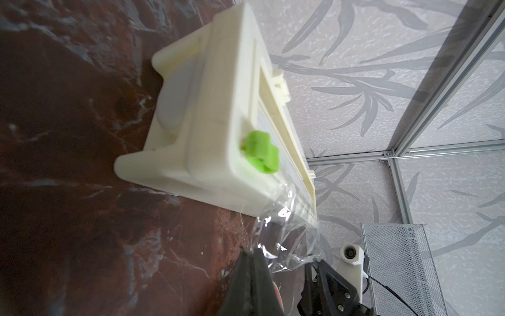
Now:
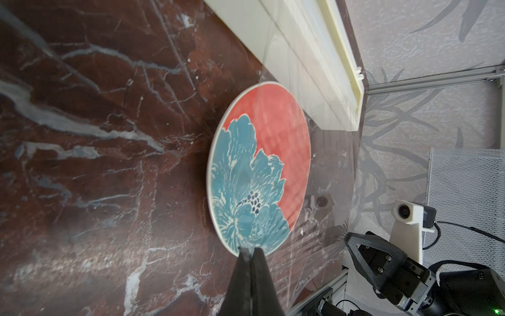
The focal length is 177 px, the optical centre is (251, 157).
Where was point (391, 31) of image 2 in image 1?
[316, 128]
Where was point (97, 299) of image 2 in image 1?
out of view
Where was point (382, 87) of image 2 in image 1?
[312, 161]
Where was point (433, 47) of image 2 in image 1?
[345, 138]
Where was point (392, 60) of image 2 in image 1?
[318, 144]
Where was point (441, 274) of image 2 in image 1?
out of view
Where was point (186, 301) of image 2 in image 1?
out of view
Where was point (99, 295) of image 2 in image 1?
out of view
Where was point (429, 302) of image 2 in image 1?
out of view
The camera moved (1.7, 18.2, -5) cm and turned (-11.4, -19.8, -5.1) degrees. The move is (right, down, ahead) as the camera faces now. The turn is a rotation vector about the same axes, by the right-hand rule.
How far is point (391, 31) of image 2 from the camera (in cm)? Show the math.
Same point in image 1: (316, 128)
Lens distortion: small, but non-square pixels can throw off triangulation
Depth ≈ 55.1 cm
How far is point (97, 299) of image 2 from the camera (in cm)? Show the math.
Same point in image 1: out of view, so can't triangulate
Depth ≈ 13.6 cm
